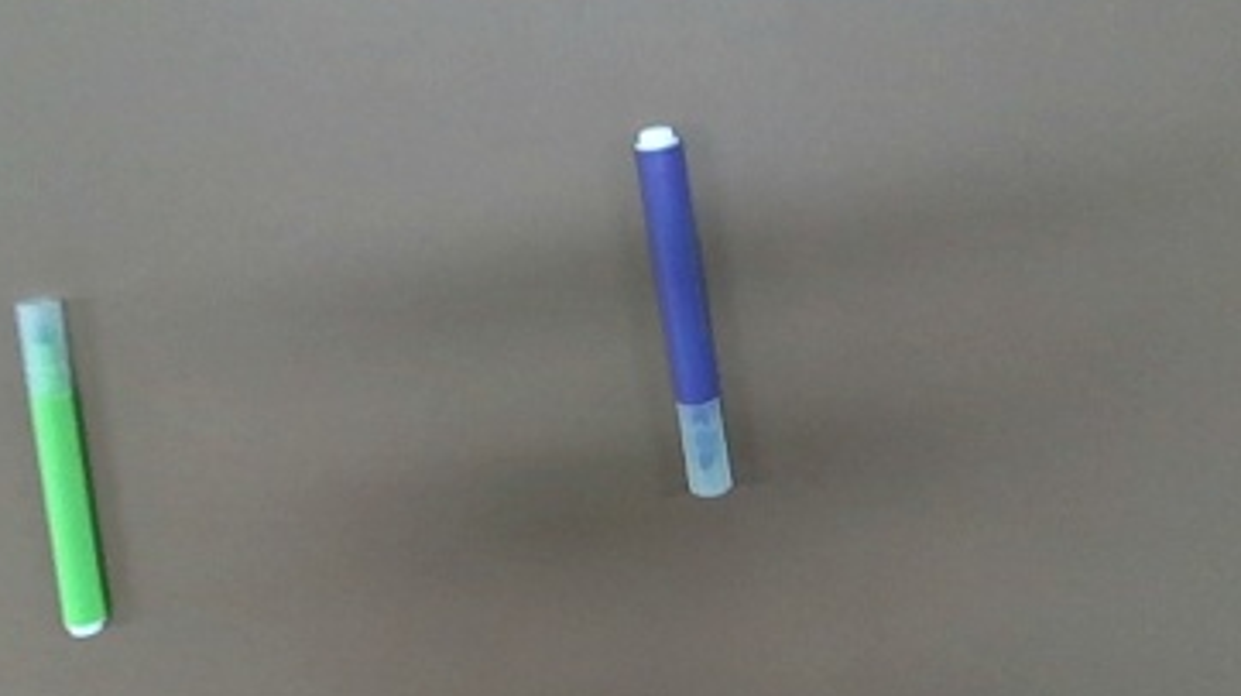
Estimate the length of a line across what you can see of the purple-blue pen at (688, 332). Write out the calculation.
Real size ≈ 13.5 cm
Endpoints: (655, 127), (715, 495)
Apparent size = √((715 - 655)² + (495 - 127)²) = 373 px
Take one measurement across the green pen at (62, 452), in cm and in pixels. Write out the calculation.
Real size ≈ 13.3 cm
Endpoints: (39, 300), (90, 636)
Apparent size = √((90 - 39)² + (636 - 300)²) = 340 px
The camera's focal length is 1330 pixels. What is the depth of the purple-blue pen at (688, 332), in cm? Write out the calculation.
Depth = focal length × real size / apparent size = 1330 × 13.5 / 373 = 48.1 cm
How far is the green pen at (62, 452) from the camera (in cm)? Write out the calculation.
Depth = focal length × real size / apparent size = 1330 × 13.3 / 340 = 52.0 cm
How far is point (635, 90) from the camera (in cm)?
45.2
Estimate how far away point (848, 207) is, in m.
0.457
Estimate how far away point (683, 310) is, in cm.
46.3
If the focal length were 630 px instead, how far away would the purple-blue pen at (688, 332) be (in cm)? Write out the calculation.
Depth = focal length × real size / apparent size = 630 × 13.5 / 373 = 22.8 cm
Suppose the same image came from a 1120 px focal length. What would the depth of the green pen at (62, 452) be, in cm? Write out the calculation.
Depth = focal length × real size / apparent size = 1120 × 13.3 / 340 = 43.8 cm
